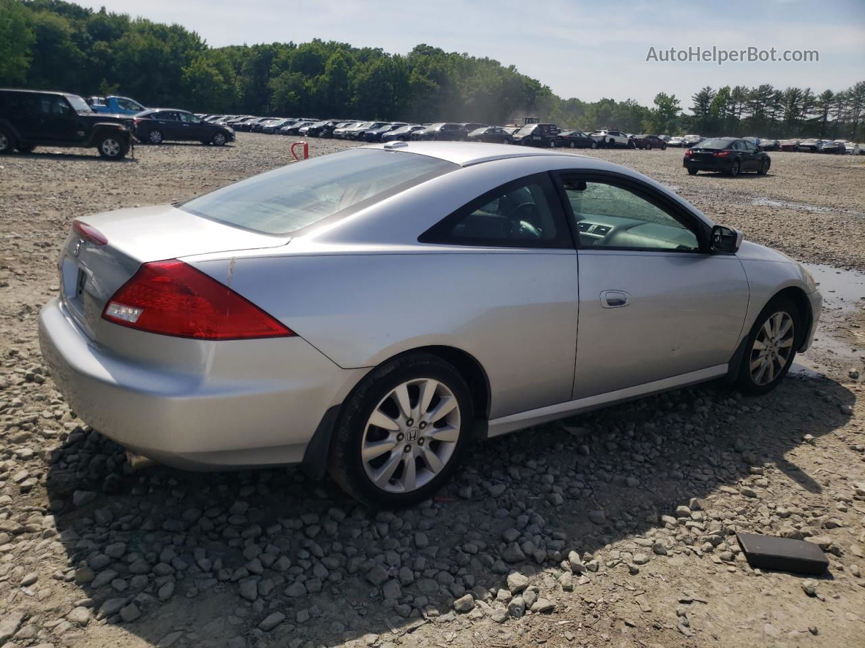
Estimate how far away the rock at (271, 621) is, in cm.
252.7
